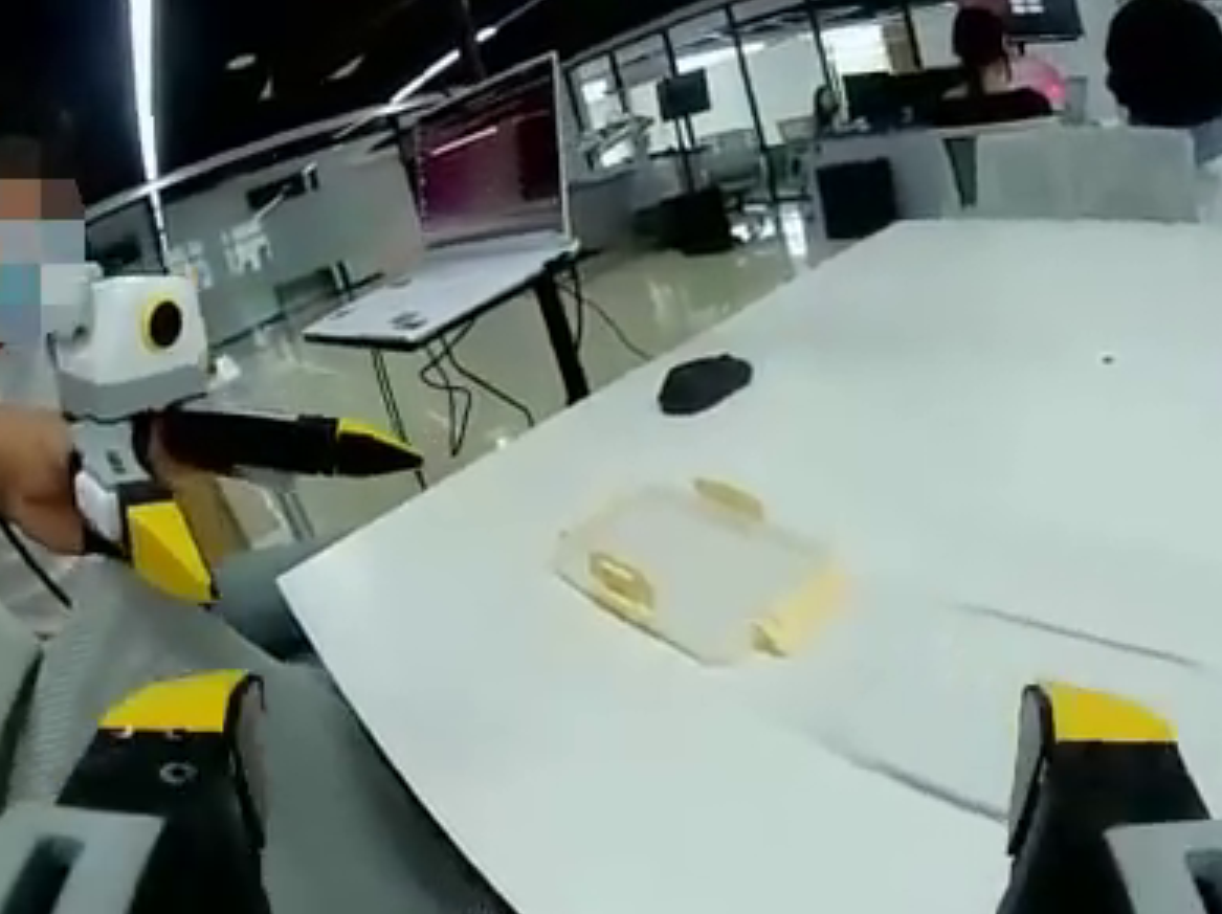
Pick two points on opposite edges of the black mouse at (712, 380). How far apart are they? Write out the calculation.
Actual size ≈ 10.0 cm
Edges: (660, 398), (753, 367)
Apparent size = √((753 - 660)² + (398 - 367)²) = 98 px
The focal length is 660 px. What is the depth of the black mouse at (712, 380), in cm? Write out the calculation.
Distance from the camera = focal length × actual size / apparent size = 660 × 10.0 / 98 = 67.3 cm
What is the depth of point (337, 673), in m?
0.374
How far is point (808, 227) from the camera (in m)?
4.821
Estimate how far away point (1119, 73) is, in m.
1.780
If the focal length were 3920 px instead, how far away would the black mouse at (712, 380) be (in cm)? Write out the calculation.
Distance from the camera = focal length × actual size / apparent size = 3920 × 10.0 / 98 = 400.0 cm
